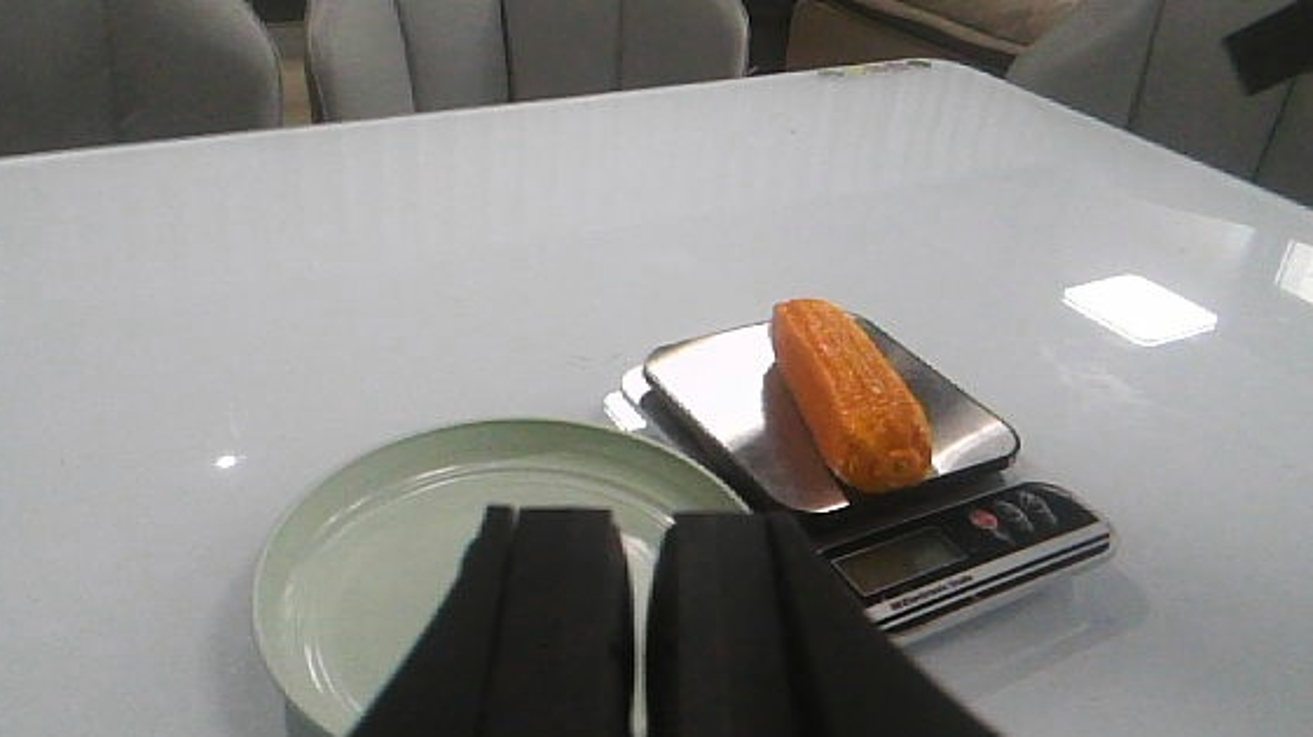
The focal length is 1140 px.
Query: To get to the corn, what vertical direction in the photo does the plate at (356,567) need to move in? Format: JSON
Result: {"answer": "up"}
Query: Does the corn measure over 0.72 inches across? Format: JSON
Result: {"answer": true}
Query: In the picture, would the plate at (356,567) be moved right or left to get to the corn? Format: JSON
Result: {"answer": "right"}
